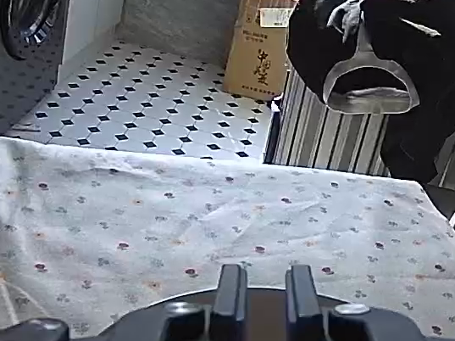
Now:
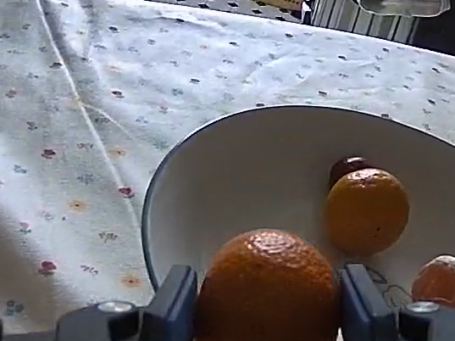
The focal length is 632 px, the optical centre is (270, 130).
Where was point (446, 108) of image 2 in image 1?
[395, 250]
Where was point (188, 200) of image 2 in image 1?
out of view
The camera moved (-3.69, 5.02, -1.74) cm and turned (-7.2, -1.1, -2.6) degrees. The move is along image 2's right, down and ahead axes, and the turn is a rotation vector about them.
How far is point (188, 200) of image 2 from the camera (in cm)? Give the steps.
In image 1: out of view, so can't triangulate
Depth ~ 25.9 cm
